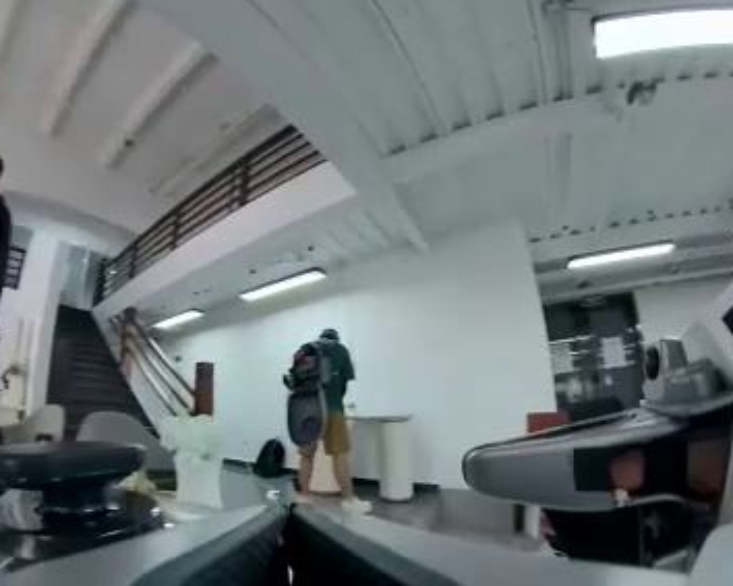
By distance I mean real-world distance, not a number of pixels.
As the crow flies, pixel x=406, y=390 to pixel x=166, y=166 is 661 cm.
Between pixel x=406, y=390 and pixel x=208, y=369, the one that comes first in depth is pixel x=208, y=369.
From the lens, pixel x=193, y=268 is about 317 cm away.
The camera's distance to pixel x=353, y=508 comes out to 209 cm.
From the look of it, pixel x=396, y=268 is 353 cm from the camera.
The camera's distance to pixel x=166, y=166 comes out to 586 cm.
